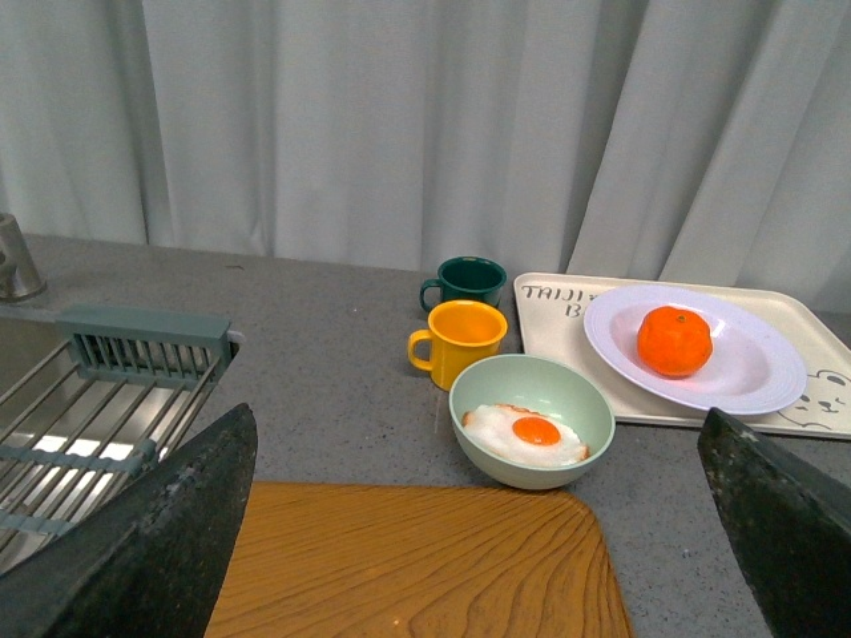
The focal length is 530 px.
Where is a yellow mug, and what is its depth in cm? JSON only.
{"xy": [466, 332], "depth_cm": 53.1}
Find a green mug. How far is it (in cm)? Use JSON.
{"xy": [476, 273], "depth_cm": 61.4}
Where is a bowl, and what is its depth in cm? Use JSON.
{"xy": [539, 384], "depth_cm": 48.1}
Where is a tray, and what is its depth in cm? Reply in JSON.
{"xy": [553, 302], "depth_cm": 67.2}
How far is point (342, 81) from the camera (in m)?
0.604
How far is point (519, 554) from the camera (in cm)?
36.5
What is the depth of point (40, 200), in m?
0.734
